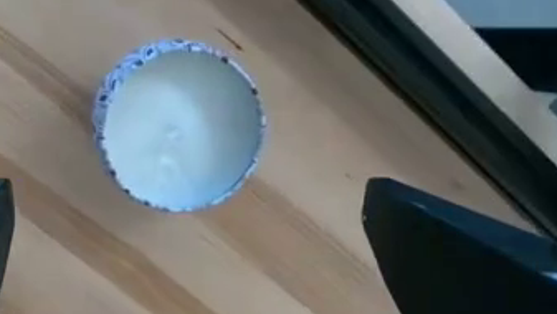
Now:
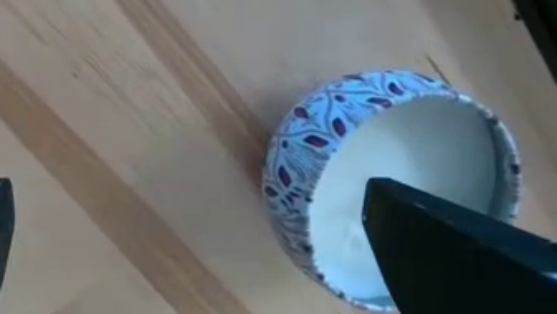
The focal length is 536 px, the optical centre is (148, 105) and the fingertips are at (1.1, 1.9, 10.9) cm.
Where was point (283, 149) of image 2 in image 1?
[94, 109]
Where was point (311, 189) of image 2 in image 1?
[100, 128]
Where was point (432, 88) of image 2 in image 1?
[176, 46]
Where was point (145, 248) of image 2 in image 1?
[33, 205]
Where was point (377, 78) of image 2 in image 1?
[144, 46]
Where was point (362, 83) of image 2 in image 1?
[134, 52]
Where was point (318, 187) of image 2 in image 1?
[105, 128]
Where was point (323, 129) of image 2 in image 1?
[107, 89]
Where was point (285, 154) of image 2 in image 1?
[91, 110]
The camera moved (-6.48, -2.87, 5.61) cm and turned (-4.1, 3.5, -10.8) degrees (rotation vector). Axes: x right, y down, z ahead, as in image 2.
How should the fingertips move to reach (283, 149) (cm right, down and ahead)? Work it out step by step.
Match in image 1: (94, 109)
Lens distortion: small
Without the rotation = (94, 109) rotated by (4.1, -3.5, 10.8) degrees = (65, 57)
Shift in x = 65 - 283 = -218 px
Pixels from centre = 65 - 148 = -83 px
Depth = (focal length · move right - pixels from centre · move ahead) / shift = (536 · (-6.48) - (-83) · 5.61) / (-218) = (-3473.28 - (-465.63)) / (-218) = -3007.65 / (-218) = 13.8 cm
Right of the camera = (x - centre x) · depth / focal length = (283 - 148) · 13.8 / 536 = 3.5 cm
Down from the camera = (y - centre y) · depth / focal length = (149 - 105) · 13.8 / 536 = 1.1 cm
From the fingertips = (right, down, depth) - fingertips = (3.5, 1.1, 13.8) - (1.1, 1.9, 10.9) = (2.4, -0.8, 2.9) cm
Is that point where the fingertips would close? no
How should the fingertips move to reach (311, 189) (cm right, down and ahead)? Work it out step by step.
Match in image 1: (100, 128)
Lens distortion: small
Without the rotation = (100, 128) rotated by (4.1, -3.5, 10.8) degrees = (67, 77)
Shift in x = 67 - 311 = -244 px
Pixels from centre = 67 - 148 = -81 px
Depth = (focal length · move right - pixels from centre · move ahead) / shift = (536 · (-6.48) - (-81) · 5.61) / (-244) = (-3473.28 - (-454.41)) / (-244) = -3018.87 / (-244) = 12.4 cm
Right of the camera = (x - centre x) · depth / focal length = (311 - 148) · 12.4 / 536 = 3.8 cm
Down from the camera = (y - centre y) · depth / focal length = (189 - 105) · 12.4 / 536 = 1.9 cm
From the fingertips = (right, down, depth) - fingertips = (3.8, 1.9, 12.4) - (1.1, 1.9, 10.9) = (2.7, 0.0, 1.5) cm
Is that point where the fingertips would close? maybe
